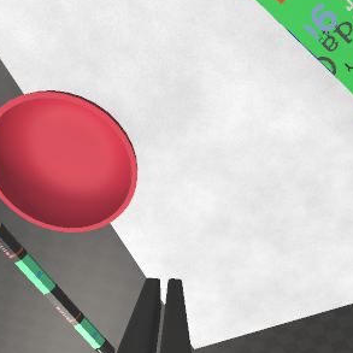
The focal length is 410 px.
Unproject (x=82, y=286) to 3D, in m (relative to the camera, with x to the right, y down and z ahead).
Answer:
(-0.066, 0.077, 0.290)

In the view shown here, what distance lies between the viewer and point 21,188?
0.785 ft

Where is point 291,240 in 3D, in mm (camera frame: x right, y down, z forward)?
(74, 41, 258)

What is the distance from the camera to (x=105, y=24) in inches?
8.16

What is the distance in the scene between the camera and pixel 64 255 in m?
0.278

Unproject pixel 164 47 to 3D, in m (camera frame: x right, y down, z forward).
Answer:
(-0.006, -0.065, 0.210)

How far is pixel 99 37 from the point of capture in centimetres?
21.0

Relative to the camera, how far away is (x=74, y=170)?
0.795 ft

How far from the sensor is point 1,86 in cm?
22.7

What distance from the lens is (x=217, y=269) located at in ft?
0.897

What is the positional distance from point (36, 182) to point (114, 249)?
0.221 feet

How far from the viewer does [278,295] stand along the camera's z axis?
0.280m

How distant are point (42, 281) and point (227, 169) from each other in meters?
0.146

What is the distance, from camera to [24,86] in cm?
22.5
